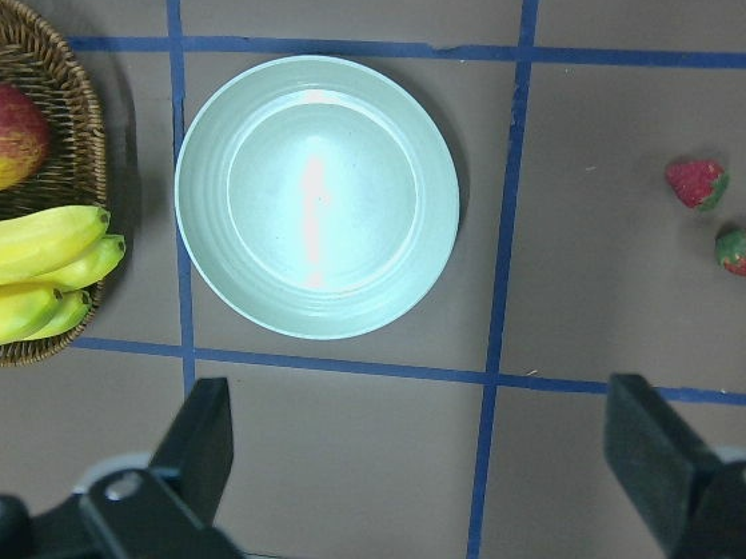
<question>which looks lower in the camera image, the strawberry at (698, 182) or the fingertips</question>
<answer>The fingertips are lower in the camera image.</answer>
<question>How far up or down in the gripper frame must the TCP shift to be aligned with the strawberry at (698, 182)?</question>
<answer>It's 2.4 cm up.</answer>
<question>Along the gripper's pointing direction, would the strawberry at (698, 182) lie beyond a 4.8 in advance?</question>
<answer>Yes</answer>
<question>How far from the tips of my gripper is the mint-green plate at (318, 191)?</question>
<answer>29.6 cm.</answer>
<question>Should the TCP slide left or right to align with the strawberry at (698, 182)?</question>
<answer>Should be right.</answer>
